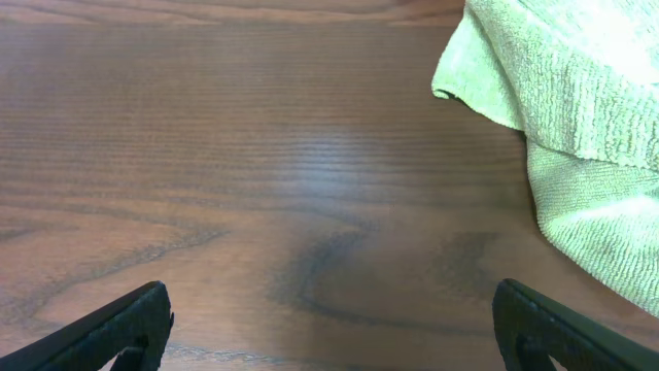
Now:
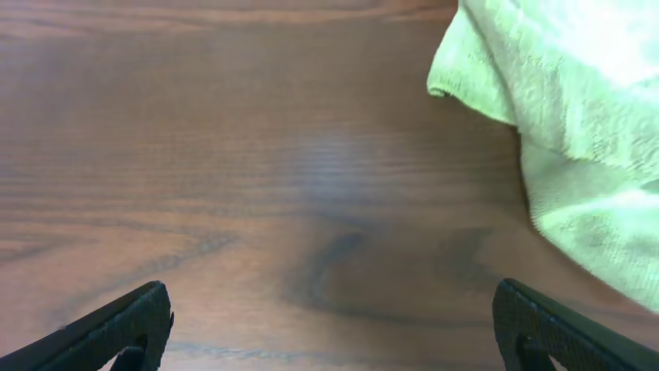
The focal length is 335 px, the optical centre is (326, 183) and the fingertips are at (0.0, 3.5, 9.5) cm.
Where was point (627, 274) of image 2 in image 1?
[641, 283]
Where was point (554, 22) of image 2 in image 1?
[563, 22]
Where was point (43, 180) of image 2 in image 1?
[26, 164]
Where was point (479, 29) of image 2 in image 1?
[485, 34]
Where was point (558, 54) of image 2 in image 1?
[569, 51]
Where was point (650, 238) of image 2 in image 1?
out of view
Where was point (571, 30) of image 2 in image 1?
[581, 30]
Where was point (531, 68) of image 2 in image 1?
[540, 67]
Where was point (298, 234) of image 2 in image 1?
[291, 230]
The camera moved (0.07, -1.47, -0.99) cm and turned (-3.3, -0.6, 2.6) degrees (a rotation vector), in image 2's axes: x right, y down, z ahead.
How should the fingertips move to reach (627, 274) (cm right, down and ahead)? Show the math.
Same point in image 1: (641, 283)
Lens distortion: small
With the camera's turn undone = (641, 283) rotated by (3.3, 0.6, -2.6) degrees = (647, 249)
Disparity in y = 249 − 274 = -25 px
Pixels from centre = 249 − 183 = 66 px
Depth = (focal length × move down − pixels from centre × move ahead) / disparity = (335 × (-1.47) − 66 × (-0.99)) / (-25) = (-492.45 − (-65.34)) / (-25) = -427.11 / (-25) = 17.1 cm
Right of the camera ≈ 15.6 cm
Down from the camera ≈ 4.7 cm
From the fingertips = (right, down, depth) − fingertips = (15.6, 4.7, 17.1) − (0.0, 3.5, 9.5) = (15.6, 1.2, 7.6) cm
Is that point where the fingertips would close? no
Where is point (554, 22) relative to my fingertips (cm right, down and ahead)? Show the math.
Same point in image 1: (563, 22)
Lens distortion: small
With the camera's turn undone = (563, 22) rotated by (3.3, 0.6, -2.6) degrees = (568, -15)
Disparity in y = -15 − 22 = -37 px
Pixels from centre = -15 − 183 = -198 px
Depth = (focal length × move down − pixels from centre × move ahead) / disparity = (335 × (-1.47) − (-198) × (-0.99)) / (-37) = (-492.45 − 196.02) / (-37) = -688.47 / (-37) = 18.6 cm
Right of the camera ≈ 12.8 cm
Down from the camera ≈ -9.1 cm
From the fingertips = (right, down, depth) − fingertips = (12.8, -9.1, 18.6) − (0.0, 3.5, 9.5) = (12.8, -12.6, 9.1) cm
Is that point where the fingertips would close? no
